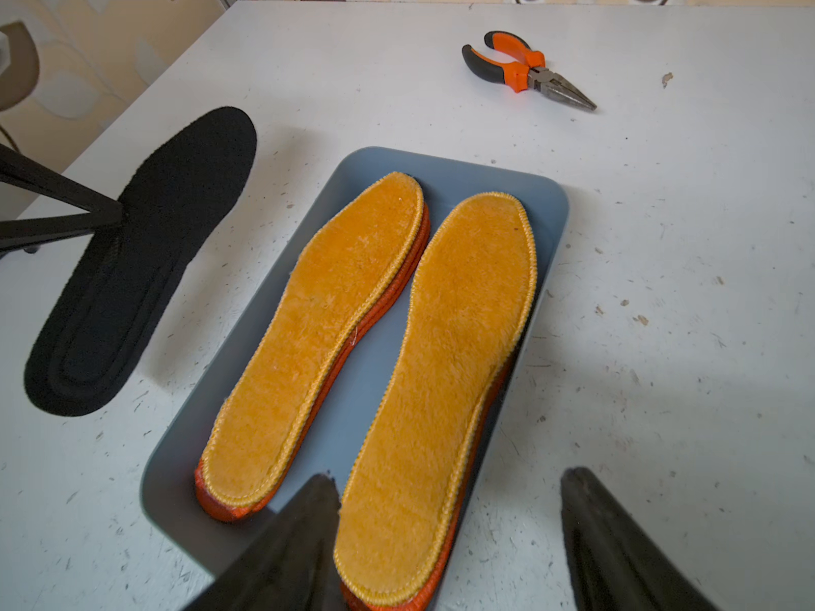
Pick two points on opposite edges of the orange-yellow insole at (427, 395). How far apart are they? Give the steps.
Physical size ≈ 5.6 cm
Edges: (389, 383), (481, 413)
Size in the image = √((481 − 389)² + (413 − 383)²) = 97 px
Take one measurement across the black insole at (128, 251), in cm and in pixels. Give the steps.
Physical size ≈ 7.3 cm
Edges: (97, 232), (178, 282)
Size in the image = √((178 − 97)² + (282 − 232)²) = 95 px
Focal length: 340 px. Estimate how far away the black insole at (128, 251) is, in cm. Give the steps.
Distance from the camera = focal length × physical size / size in the image = 340 × 7.3 / 95 = 26.1 cm
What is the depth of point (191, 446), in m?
0.216
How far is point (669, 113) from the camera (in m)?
0.291
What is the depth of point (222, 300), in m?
0.298
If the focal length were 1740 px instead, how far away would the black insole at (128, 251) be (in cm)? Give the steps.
Distance from the camera = focal length × physical size / size in the image = 1740 × 7.3 / 95 = 133.7 cm
